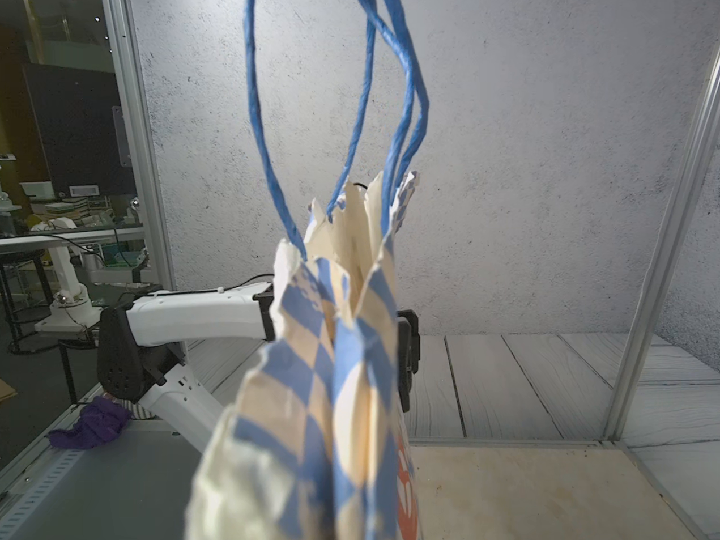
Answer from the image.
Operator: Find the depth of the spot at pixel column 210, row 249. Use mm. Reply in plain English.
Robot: From the viewpoint of this photo, the spot at pixel column 210, row 249 is 749 mm away.
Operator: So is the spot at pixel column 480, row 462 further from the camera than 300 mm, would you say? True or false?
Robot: true
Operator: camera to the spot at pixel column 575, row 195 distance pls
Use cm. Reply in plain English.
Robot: The z-distance from the camera to the spot at pixel column 575, row 195 is 71.1 cm.
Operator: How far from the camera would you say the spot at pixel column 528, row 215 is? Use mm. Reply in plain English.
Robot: Seen from the camera, the spot at pixel column 528, row 215 lies at a depth of 724 mm.
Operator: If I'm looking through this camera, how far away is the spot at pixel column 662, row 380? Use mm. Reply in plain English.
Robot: The range from the camera to the spot at pixel column 662, row 380 is 729 mm.
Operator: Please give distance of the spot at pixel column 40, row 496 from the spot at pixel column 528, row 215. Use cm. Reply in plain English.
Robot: In the real scene, the spot at pixel column 40, row 496 and the spot at pixel column 528, row 215 are separated by 100.0 cm, point to point.
